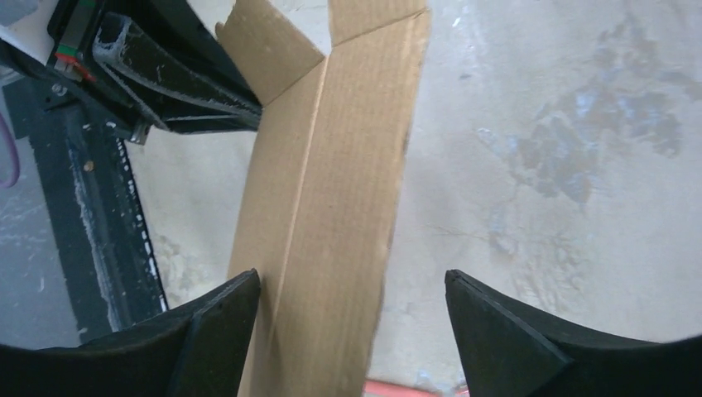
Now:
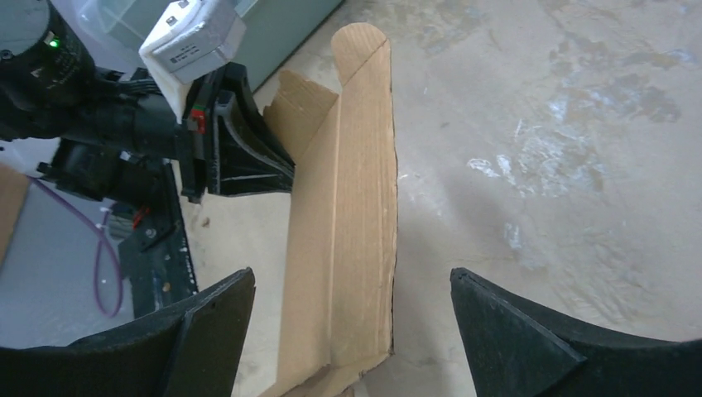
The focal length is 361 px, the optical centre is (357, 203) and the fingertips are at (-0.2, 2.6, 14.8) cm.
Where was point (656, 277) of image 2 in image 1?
[592, 286]
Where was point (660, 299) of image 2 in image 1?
[587, 303]
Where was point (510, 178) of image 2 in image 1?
[511, 162]
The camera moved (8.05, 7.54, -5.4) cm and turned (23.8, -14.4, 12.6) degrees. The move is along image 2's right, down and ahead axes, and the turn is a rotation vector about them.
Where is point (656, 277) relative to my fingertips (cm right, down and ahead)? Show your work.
In image 1: (592, 286)
Lens distortion: small
Corrected for the turn = (592, 286) rotated by (-23.8, 14.4, -12.6) degrees = (869, 424)
Parallax in x = 869 - 656 = 213 px
Pixels from centre = 869 - 357 = 512 px
Depth = (focal length * move right - pixels from centre * move ahead) / parallax = (361 * 8.05 - 512 * (-5.4)) / 213 = (2906.05 - (-2764.8)) / 213 = 5670.85 / 213 = 26.6 cm
Right of the camera ≈ 22.3 cm
Down from the camera ≈ 5.5 cm
Offset = (right, down, depth) - fingertips = (22.3, 5.5, 26.6) - (-0.2, 2.6, 14.8) = (22.5, 2.9, 11.8) cm
Is that point where the fingertips would close? no
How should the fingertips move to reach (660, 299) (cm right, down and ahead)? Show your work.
In image 1: (587, 303)
Lens distortion: small
Corrected for the turn = (587, 303) rotated by (-23.8, 14.4, -12.6) degrees = (879, 455)
Parallax in x = 879 - 660 = 219 px
Pixels from centre = 879 - 357 = 522 px
Depth = (focal length * move right - pixels from centre * move ahead) / parallax = (361 * 8.05 - 522 * (-5.4)) / 219 = (2906.05 - (-2818.8)) / 219 = 5724.85 / 219 = 26.1 cm
Right of the camera ≈ 22.2 cm
Down from the camera ≈ 7.1 cm
Offset = (right, down, depth) - fingertips = (22.2, 7.1, 26.1) - (-0.2, 2.6, 14.8) = (22.4, 4.5, 11.3) cm
Is that point where the fingertips would close? no
